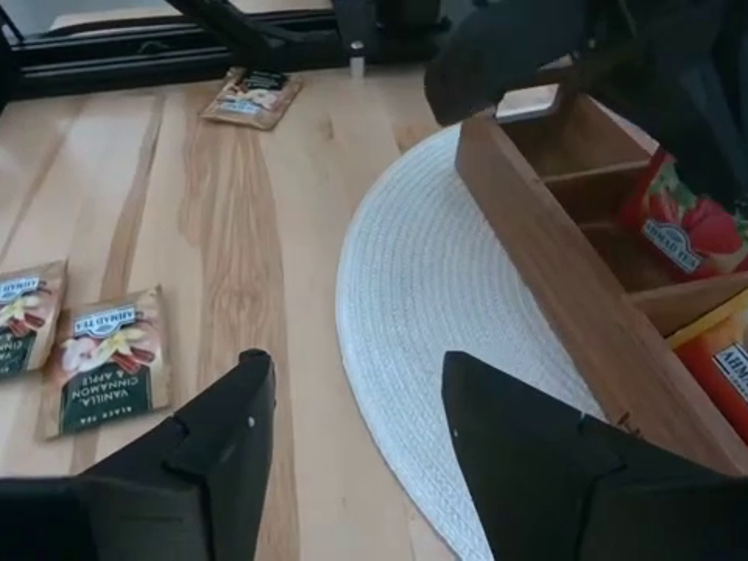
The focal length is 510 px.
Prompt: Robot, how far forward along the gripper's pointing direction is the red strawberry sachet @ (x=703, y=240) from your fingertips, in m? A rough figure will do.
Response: 0.13

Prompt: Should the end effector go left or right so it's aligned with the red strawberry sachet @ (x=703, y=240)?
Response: right

